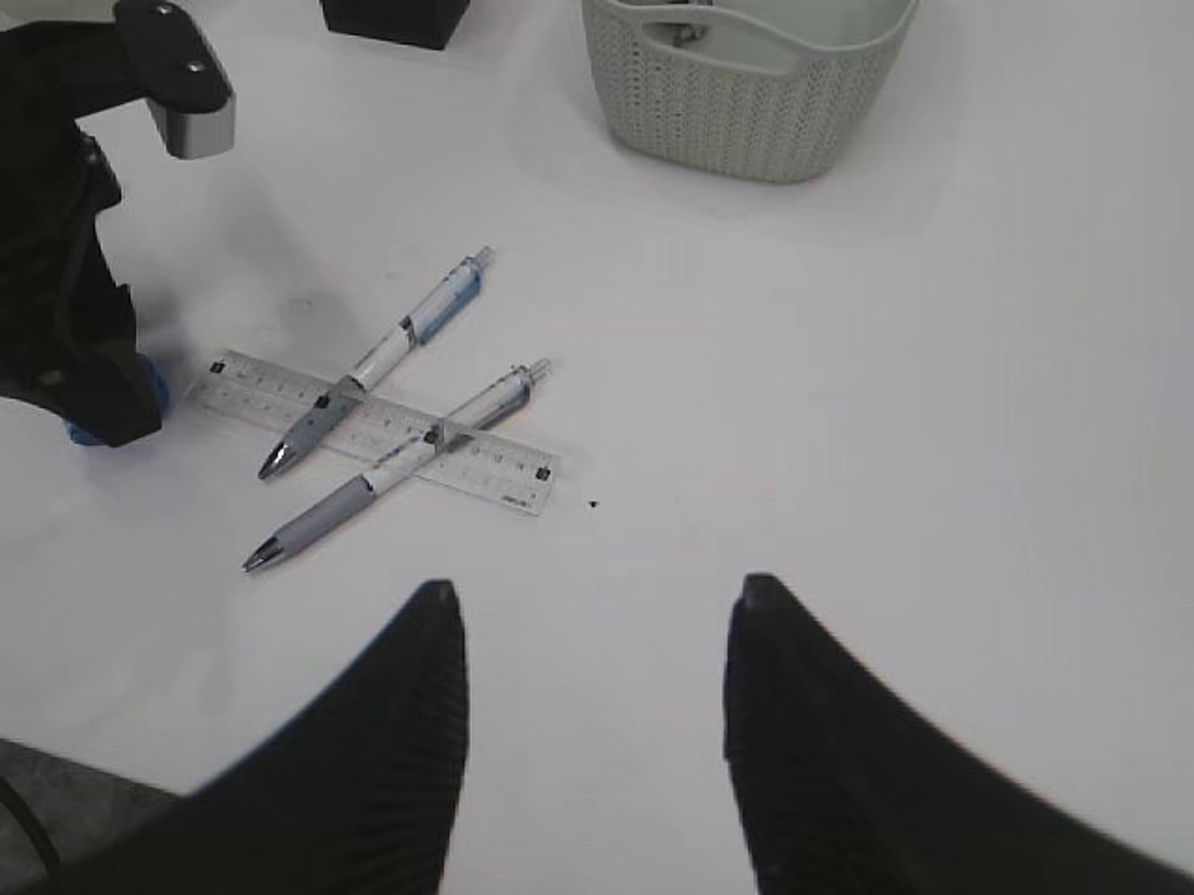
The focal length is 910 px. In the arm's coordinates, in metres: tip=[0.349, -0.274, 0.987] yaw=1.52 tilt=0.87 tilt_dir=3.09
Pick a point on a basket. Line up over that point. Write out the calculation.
Basket: at (743, 88)
Where the gripper would land: (581, 761)
Offset right in the image ~ 0.074 m
Offset up in the image ~ 0.279 m
Image right, in the arm's axes = (cos(yaw), sin(yaw)) = (cos(1.52), sin(1.52)) = (0.051, 0.999)
Image up, in the arm's axes = (-sin(yaw), cos(yaw)) = (-0.999, 0.051)
Move = offset right * image right + offset up * image up = 0.074 * (0.051, 0.999) + 0.279 * (-0.999, 0.051) = (-0.275, 0.088) m
New position = tip + move = (0.349, -0.274) + (-0.275, 0.088) = (0.074, -0.186) m
Length of the move = sqrt((-0.275)**2 + 0.088**2) = 0.289 m
Lined up before the move (within 0.02 m)? 0.289 >= 0.02, so no
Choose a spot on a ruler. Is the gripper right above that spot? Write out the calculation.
Ruler: at (267, 396)
Where the gripper would land: (581, 761)
Offset right in the image ~ -0.132 m
Offset up in the image ~ 0.149 m
Image right, in the arm's axes = (cos(yaw), sin(yaw)) = (cos(1.52), sin(1.52)) = (0.051, 0.999)
Image up, in the arm's axes = (-sin(yaw), cos(yaw)) = (-0.999, 0.051)
Move = offset right * image right + offset up * image up = -0.132 * (0.051, 0.999) + 0.149 * (-0.999, 0.051) = (-0.156, -0.124) m
New position = tip + move = (0.349, -0.274) + (-0.156, -0.124) = (0.193, -0.398) m
Length of the move = sqrt((-0.156)**2 + (-0.124)**2) = 0.199 m
Lined up (within 0.02 m)? 0.199 >= 0.02, so no
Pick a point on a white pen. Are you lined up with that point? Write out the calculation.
White pen: at (458, 289)
Where the gripper would land: (581, 761)
Offset right in the image ~ -0.056 m
Offset up in the image ~ 0.207 m
Image right, in the arm's axes = (cos(yaw), sin(yaw)) = (cos(1.52), sin(1.52)) = (0.051, 0.999)
Image up, in the arm's axes = (-sin(yaw), cos(yaw)) = (-0.999, 0.051)
Move = offset right * image right + offset up * image up = -0.056 * (0.051, 0.999) + 0.207 * (-0.999, 0.051) = (-0.210, -0.045) m
New position = tip + move = (0.349, -0.274) + (-0.210, -0.045) = (0.139, -0.319) m
Length of the move = sqrt((-0.210)**2 + (-0.045)**2) = 0.215 m
Lined up (within 0.02 m)? 0.215 >= 0.02, so no
